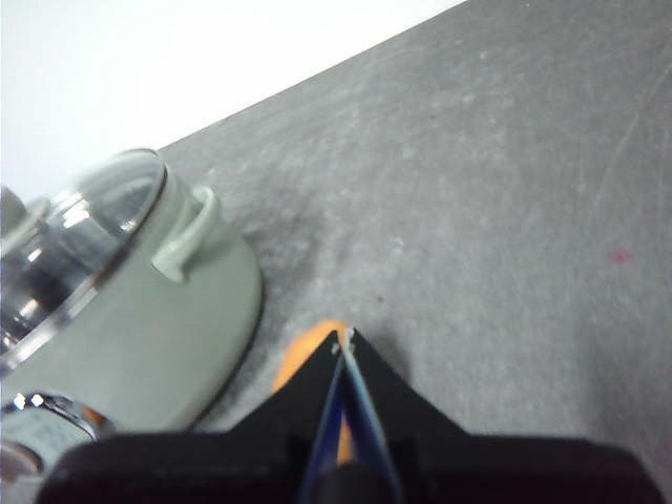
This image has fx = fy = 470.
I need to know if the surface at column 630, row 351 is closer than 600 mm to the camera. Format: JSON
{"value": true}
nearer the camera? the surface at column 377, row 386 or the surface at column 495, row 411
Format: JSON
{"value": "surface at column 377, row 386"}
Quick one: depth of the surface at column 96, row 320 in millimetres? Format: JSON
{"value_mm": 289}
